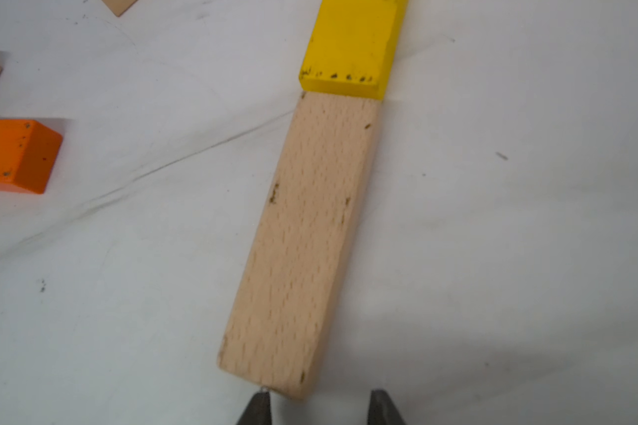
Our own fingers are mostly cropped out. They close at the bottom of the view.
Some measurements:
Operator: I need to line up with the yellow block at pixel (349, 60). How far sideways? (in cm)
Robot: Right: 1.0 centimeters.
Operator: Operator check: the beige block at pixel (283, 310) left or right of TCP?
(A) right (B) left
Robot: B
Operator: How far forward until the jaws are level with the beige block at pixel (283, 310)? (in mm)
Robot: 14 millimeters.
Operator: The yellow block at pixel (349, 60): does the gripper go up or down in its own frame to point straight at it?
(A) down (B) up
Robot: B
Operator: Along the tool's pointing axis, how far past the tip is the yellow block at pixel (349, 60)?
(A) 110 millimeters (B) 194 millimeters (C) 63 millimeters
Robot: C
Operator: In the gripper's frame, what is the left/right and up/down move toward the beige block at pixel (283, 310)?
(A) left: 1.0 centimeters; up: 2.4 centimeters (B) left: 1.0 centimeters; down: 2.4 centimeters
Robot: A
